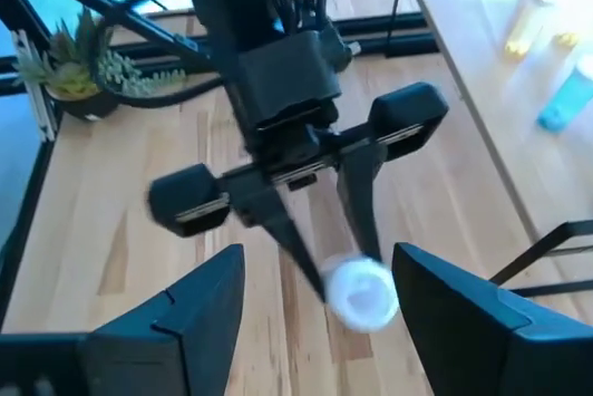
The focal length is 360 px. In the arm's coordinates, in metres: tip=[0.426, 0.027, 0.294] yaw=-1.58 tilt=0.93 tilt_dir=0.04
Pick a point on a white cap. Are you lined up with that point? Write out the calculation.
White cap: at (361, 293)
Where the gripper would land, going straight down: (320, 375)
Error right in the image ≈ 0.021 m
Error up in the image ≈ 0.016 m
Image right, in the arm's axes = (cos(yaw), sin(yaw)) = (cos(-1.58), sin(-1.58)) = (-0.009, -1.000)
Image up, in the arm's axes = (-sin(yaw), cos(yaw)) = (1.000, -0.009)
Move = error right × image right + error up × image up = 0.021 × (-0.009, -1.000) + 0.016 × (1.000, -0.009) = (0.016, -0.021) m
Goal = tip + move = (0.426, 0.027) + (0.016, -0.021) = (0.442, 0.006) m
Distance to move = √(0.016² + (-0.021)²) = 0.026 m
Lined up (within 0.02 m)? 0.026 ≥ 0.02, so no
